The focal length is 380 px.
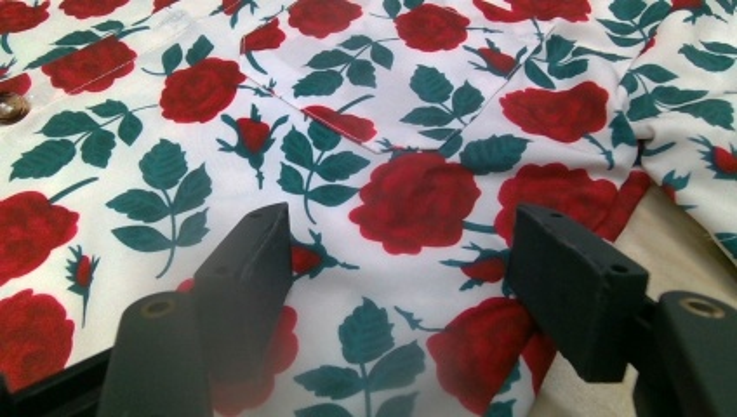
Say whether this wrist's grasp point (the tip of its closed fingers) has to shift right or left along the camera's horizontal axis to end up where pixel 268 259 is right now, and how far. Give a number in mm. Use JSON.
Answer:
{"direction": "left", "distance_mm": 29}

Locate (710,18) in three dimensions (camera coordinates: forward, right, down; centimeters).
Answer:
(15.9, 14.4, -8.0)

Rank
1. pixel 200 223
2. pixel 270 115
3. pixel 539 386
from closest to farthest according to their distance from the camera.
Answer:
1. pixel 539 386
2. pixel 200 223
3. pixel 270 115

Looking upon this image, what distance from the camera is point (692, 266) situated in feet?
0.346

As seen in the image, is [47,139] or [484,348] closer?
[484,348]

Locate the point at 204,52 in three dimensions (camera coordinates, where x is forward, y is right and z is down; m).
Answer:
(0.154, -0.067, -0.064)

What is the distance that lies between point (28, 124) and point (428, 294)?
0.492 ft

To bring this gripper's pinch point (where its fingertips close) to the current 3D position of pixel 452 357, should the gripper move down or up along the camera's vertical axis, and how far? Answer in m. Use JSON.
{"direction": "down", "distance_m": 0.030}

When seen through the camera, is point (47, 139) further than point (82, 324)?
Yes

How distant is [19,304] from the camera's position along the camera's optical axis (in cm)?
10.2

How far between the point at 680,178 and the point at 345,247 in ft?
0.327

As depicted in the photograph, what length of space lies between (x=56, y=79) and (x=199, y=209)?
0.087 metres

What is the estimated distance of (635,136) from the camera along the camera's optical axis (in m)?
0.118

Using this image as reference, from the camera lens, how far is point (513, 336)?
0.094m

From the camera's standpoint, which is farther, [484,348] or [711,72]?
[711,72]

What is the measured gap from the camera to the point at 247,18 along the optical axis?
166mm

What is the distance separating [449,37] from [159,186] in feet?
0.410

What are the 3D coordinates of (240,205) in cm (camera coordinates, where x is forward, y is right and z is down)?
(11.8, -4.0, -0.1)

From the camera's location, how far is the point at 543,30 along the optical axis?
0.520 ft

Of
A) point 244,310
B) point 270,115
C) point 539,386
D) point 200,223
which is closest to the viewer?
point 244,310

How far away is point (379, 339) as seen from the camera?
0.097 metres

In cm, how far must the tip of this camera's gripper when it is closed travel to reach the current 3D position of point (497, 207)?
3.2

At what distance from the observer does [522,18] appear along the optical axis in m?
0.163

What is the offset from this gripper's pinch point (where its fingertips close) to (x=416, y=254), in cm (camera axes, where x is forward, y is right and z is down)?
(-0.4, 0.5, 0.7)

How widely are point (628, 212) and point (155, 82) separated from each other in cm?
17.1

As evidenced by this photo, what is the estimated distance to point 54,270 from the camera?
0.107m

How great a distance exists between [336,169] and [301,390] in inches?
2.60
